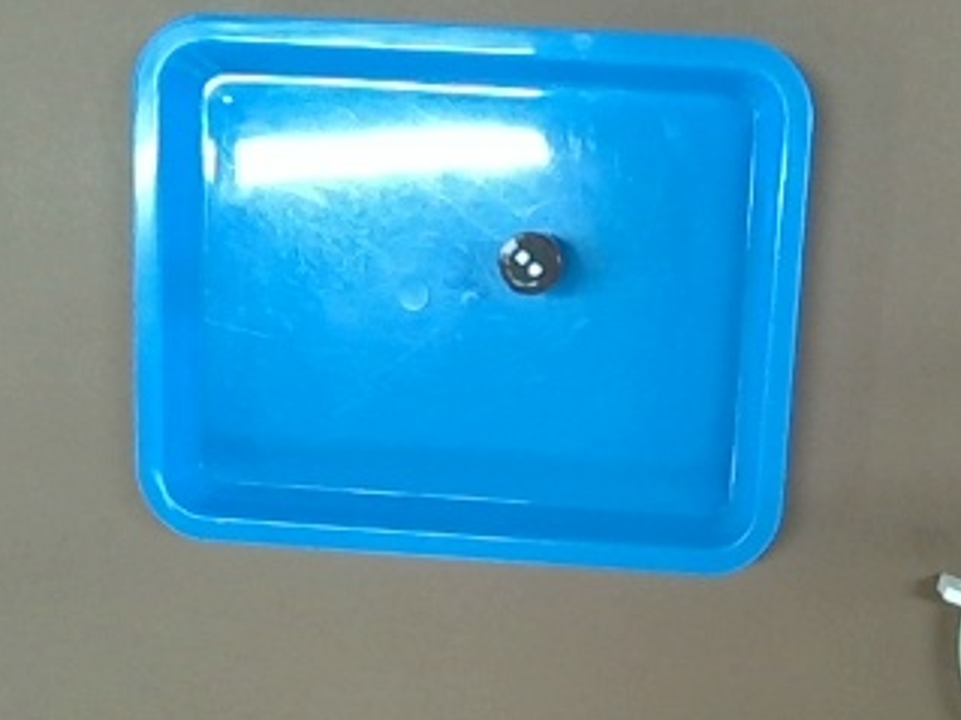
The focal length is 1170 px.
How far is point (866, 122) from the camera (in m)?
0.58
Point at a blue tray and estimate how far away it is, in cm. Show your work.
Location: (350, 384)
Endpoints: (135, 275), (797, 309)
Apparent size = √((797 − 135)² + (309 − 275)²) = 663 px
Physical size ≈ 33.4 cm
Depth = focal length × physical size / apparent size = 1170 × 33.4 / 663 = 58.9 cm
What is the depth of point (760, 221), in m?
0.58
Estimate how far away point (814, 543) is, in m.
0.62
